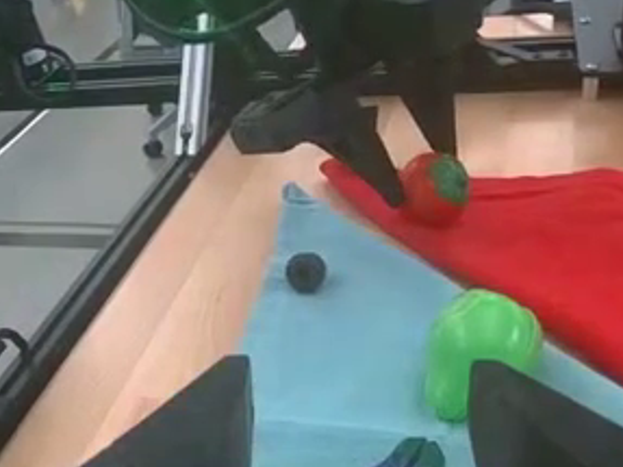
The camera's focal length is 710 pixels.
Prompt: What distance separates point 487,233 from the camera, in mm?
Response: About 432 millimeters

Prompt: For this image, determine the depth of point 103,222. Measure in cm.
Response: About 228.4 centimeters

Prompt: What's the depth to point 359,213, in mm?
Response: About 477 millimeters

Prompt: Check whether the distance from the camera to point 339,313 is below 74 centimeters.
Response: Yes

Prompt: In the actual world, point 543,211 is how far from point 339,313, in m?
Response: About 0.149 meters

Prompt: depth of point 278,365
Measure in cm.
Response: About 36.5 centimeters

